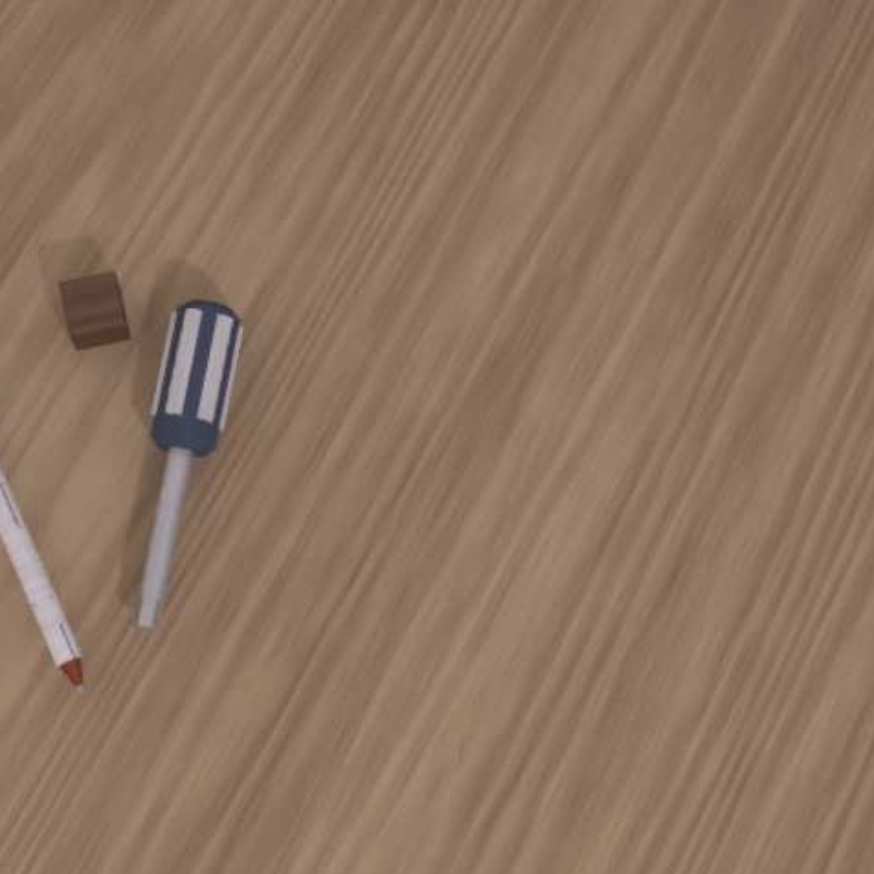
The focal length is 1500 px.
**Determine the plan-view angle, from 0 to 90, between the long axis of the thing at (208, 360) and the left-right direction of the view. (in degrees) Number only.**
81

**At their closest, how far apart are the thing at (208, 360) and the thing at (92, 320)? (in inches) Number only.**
0.6

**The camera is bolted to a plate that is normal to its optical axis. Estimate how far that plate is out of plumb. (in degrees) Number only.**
76

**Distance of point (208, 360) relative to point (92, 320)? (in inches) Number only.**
1.7

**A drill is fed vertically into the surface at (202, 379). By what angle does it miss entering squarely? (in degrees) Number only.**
7

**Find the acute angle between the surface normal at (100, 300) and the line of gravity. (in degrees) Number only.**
0

